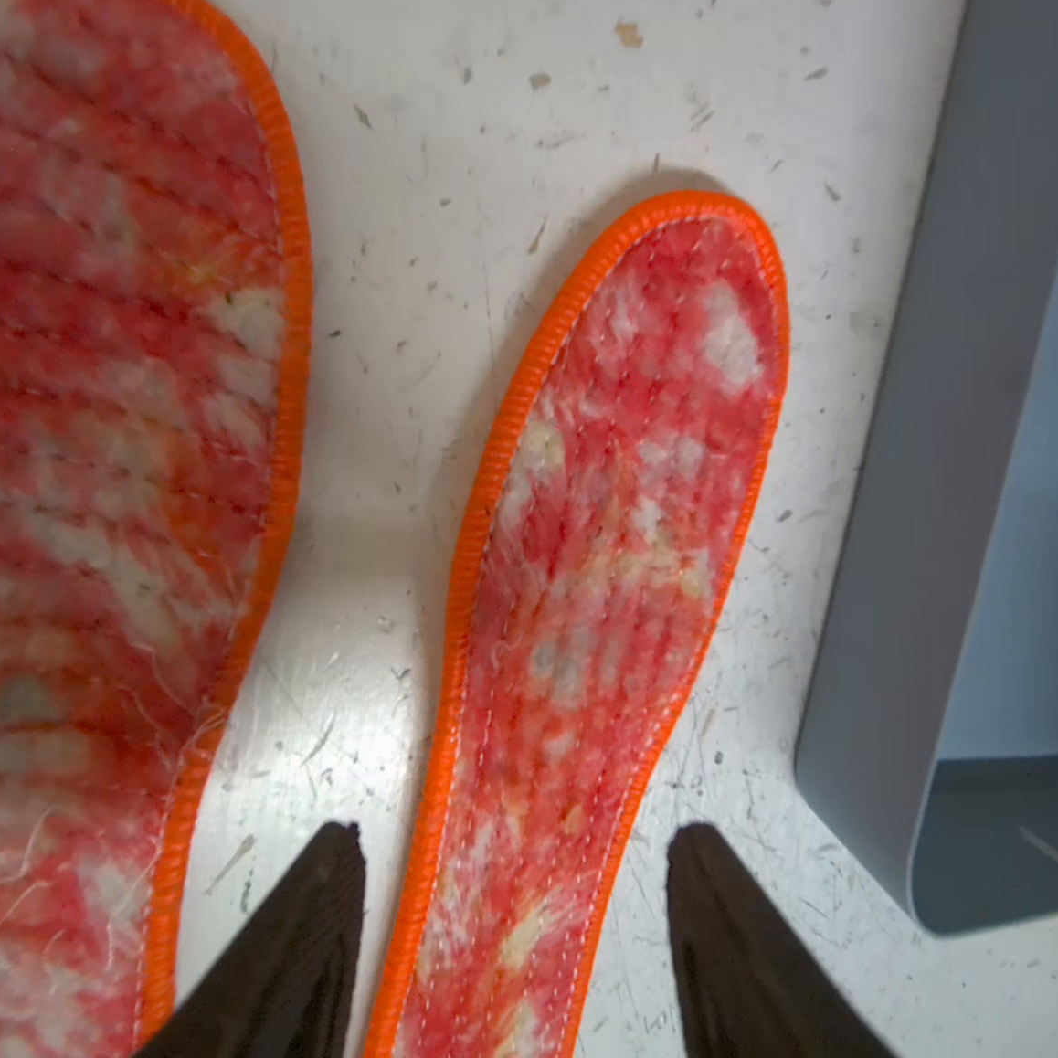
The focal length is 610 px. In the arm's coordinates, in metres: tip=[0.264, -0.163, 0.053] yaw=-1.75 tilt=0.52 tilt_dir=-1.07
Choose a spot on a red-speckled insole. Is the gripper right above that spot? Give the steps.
Red-speckled insole: pixel (617, 492)
Spot straight below the gripper: (443, 729)
Error right in the picture ≈ 0.041 m
Error up in the picture ≈ 0.047 m
Picture right, in the arm's axes = (cos(yaw), sin(yaw)) = (cos(-1.75), sin(-1.75)) = (-0.178, -0.984)
Picture up, in the arm's axes = (-sin(yaw), cos(yaw)) = (0.984, -0.178)
Move = error right * picture right + error up * picture up = 0.041 * (-0.178, -0.984) + 0.047 * (0.984, -0.178) = (0.039, -0.049) m
New position = tip + move = (0.264, -0.163) + (0.039, -0.049) = (0.303, -0.212) m
Distance to move = sqrt(0.039^2 + (-0.049)^2) = 0.063 m
Lined up (within 0.02 m)? 0.063 >= 0.02, so no
